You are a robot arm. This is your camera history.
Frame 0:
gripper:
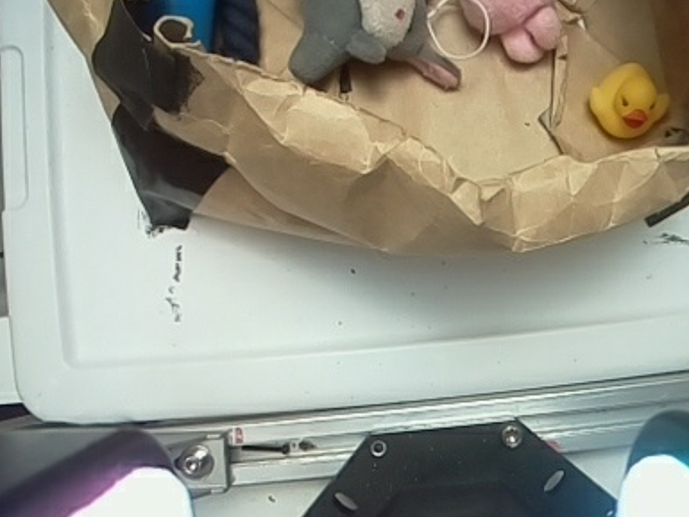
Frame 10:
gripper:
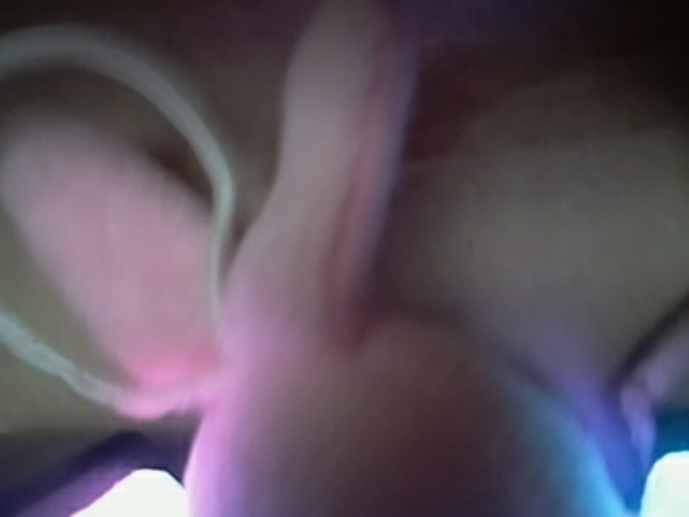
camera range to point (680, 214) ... 70 millimeters
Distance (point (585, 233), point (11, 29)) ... 77 millimeters
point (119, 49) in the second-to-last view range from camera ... 188 millimeters
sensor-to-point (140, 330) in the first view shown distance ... 286 millimeters
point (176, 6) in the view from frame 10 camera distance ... 72 millimeters
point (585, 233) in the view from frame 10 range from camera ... 73 millimeters
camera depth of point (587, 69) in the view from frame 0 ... 279 millimeters
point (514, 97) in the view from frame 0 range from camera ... 283 millimeters
